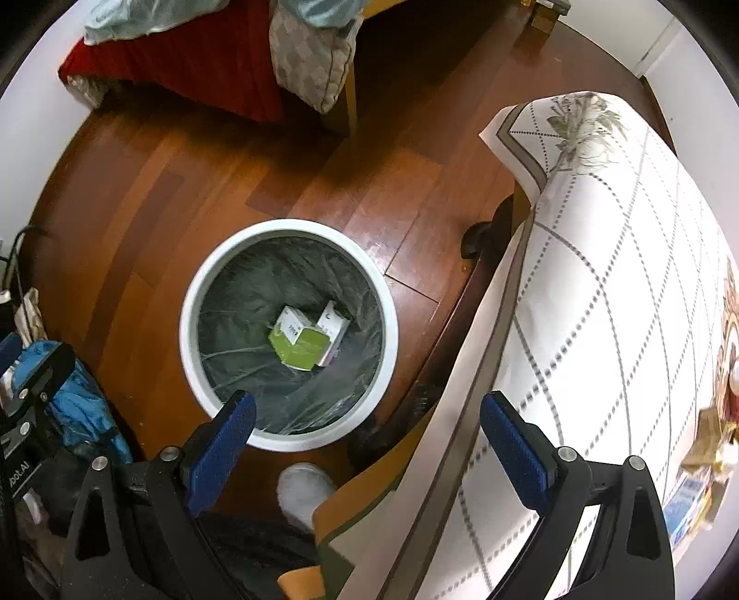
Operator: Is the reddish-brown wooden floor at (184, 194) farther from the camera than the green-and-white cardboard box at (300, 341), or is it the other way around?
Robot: the reddish-brown wooden floor
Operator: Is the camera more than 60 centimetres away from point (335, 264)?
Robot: no
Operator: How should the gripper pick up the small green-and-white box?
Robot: Grip it gently by two opposite sides so the box doesn't get crushed, and lift it straight up.
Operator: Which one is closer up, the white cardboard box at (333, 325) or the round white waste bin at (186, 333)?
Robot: the round white waste bin
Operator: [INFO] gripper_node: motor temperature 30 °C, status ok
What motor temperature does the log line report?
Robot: The log line reports a motor temperature of 30 °C.
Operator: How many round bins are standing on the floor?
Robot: Just one
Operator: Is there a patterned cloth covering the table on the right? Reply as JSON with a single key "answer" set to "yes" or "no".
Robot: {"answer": "yes"}
